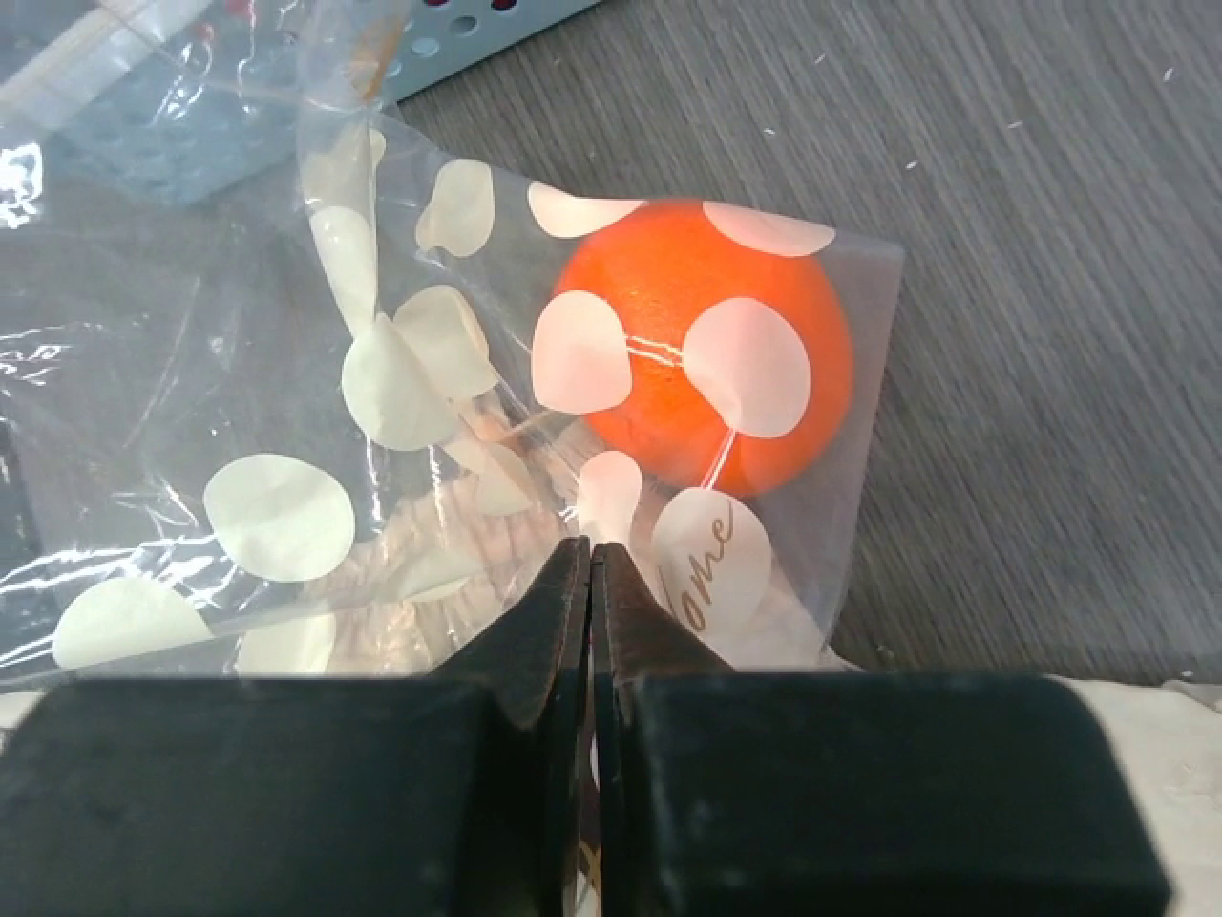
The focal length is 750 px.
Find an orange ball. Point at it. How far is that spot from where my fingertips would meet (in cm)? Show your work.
Where the fingertips would meet: at (589, 557), depth: about 14.9 cm
Orange ball: at (663, 266), depth: about 15.4 cm
Ahead = object depth - fingertip depth = 15.4 - 14.9 = 0.5 cm
Right of the fingertips: about 1.5 cm
Down from the fingertips: about -5.9 cm
Total distance = sqrt(ahead^2 + right^2 + down^2) = sqrt(0.5^2 + 1.5^2 + (-5.9)^2) = 6.1 cm
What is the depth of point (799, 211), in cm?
22.1
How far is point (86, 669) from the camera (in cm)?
15.5
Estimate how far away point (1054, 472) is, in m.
0.20
